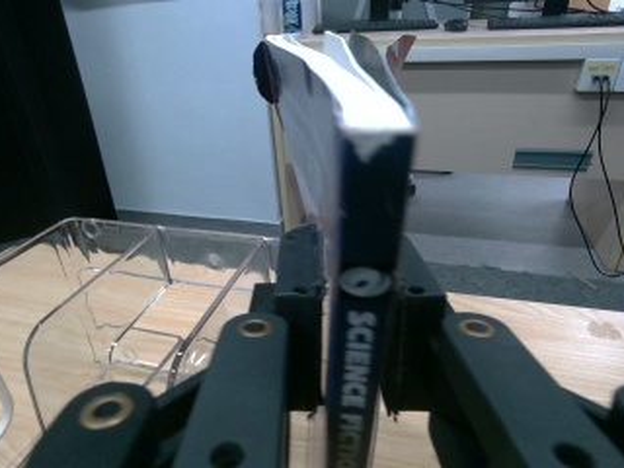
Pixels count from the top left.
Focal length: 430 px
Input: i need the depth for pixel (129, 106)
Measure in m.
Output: 1.616m
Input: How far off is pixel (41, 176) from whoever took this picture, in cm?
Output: 142.3cm
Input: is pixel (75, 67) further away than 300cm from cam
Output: No
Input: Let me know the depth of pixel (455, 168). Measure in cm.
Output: 145.6cm
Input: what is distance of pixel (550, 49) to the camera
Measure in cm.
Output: 120.6cm
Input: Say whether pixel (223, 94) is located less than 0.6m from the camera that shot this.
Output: No
